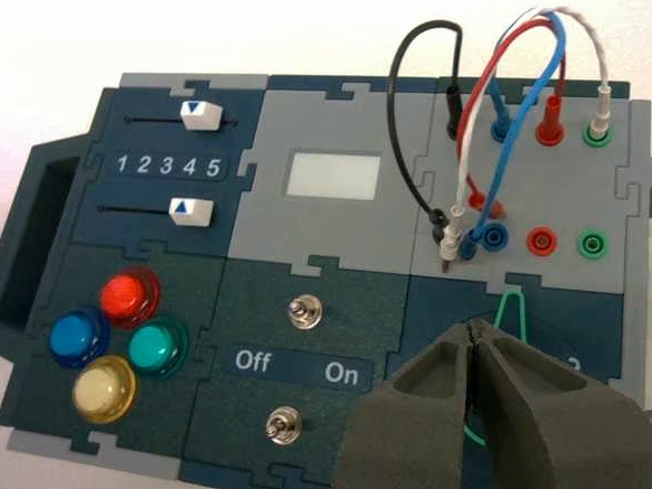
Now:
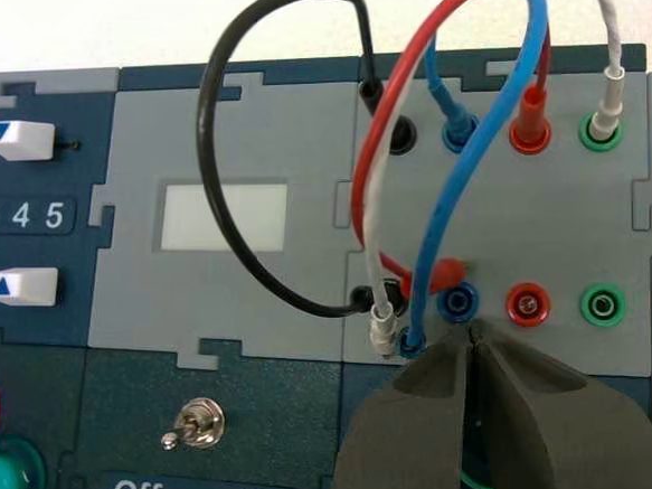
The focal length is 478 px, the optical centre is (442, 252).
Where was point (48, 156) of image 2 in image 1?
[216, 128]
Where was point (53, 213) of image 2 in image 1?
[212, 166]
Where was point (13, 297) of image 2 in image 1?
[188, 214]
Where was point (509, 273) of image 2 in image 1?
[531, 220]
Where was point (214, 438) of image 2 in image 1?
[312, 323]
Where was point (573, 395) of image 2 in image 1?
on the gripper
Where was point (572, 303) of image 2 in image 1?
[571, 242]
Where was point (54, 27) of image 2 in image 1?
[204, 50]
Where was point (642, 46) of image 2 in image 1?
[627, 83]
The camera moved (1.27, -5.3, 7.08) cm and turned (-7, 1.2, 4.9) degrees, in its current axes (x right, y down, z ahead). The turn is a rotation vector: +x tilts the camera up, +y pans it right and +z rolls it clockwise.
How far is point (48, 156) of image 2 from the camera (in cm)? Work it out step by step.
In image 1: (216, 128)
Lens distortion: small
With the camera's turn undone = (216, 128) rotated by (7, -1.2, -4.9) degrees = (182, 83)
Disparity in x = 182 − 48 = 134 px
Pixels from centre = 182 − 442 = -260 px
Depth = (focal length × move right − pixels from centre × move ahead) / disparity = (478 × 1.27 − (-260) × 7.08) / 134 = (607.06 − (-1840.8)) / 134 = 2447.86 / 134 = 18.3 cm
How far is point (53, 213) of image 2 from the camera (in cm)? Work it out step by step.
In image 1: (212, 166)
Lens distortion: small
With the camera's turn undone = (212, 166) rotated by (7, -1.2, -4.9) degrees = (184, 124)
Disparity in x = 184 − 53 = 131 px
Pixels from centre = 184 − 442 = -258 px
Depth = (focal length × move right − pixels from centre × move ahead) / disparity = (478 × 1.27 − (-258) × 7.08) / 131 = (607.06 − (-1826.64)) / 131 = 2433.7 / 131 = 18.6 cm
